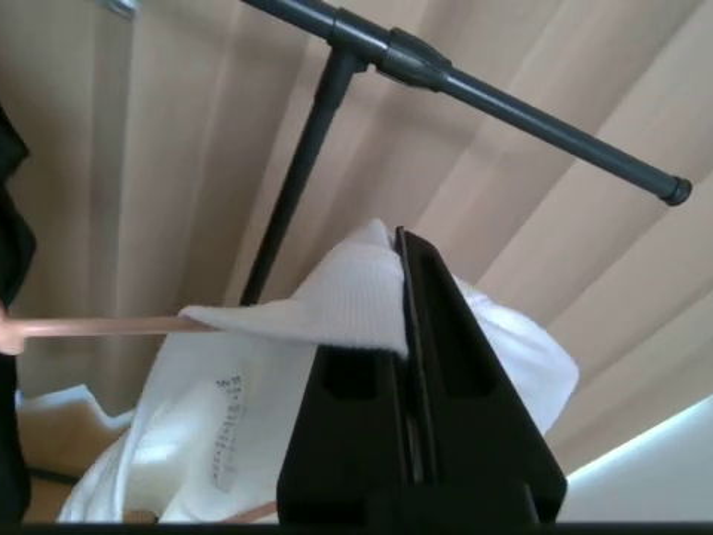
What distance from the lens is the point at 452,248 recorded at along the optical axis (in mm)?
815

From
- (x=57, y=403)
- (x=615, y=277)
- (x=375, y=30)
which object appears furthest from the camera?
(x=57, y=403)

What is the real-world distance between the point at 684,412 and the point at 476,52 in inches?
36.26

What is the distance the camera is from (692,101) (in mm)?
604

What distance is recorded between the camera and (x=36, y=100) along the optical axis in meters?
0.705

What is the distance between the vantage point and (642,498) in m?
1.062

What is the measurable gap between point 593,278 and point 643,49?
379 millimetres

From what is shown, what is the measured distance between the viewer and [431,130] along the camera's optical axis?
69.0cm

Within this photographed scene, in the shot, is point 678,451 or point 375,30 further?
point 678,451

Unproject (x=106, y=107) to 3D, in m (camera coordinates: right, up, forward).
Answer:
(-0.368, 0.236, 0.703)

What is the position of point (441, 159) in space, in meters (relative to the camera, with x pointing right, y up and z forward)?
(0.129, 0.160, 0.711)

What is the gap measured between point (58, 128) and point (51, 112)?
0.028 meters

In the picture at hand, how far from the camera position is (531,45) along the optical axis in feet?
1.907

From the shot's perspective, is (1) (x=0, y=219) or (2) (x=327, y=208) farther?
(2) (x=327, y=208)

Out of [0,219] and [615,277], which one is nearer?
[0,219]

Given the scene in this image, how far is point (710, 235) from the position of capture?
729mm

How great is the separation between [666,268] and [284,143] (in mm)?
645

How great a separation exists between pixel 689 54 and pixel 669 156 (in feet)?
0.458

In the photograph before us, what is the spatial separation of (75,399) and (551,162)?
127.6cm

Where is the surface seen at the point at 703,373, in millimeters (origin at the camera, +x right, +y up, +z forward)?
(694, -212, 947)

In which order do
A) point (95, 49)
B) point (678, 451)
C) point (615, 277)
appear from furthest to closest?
point (678, 451), point (615, 277), point (95, 49)

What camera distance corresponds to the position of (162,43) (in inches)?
24.43

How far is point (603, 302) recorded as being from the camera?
0.848m
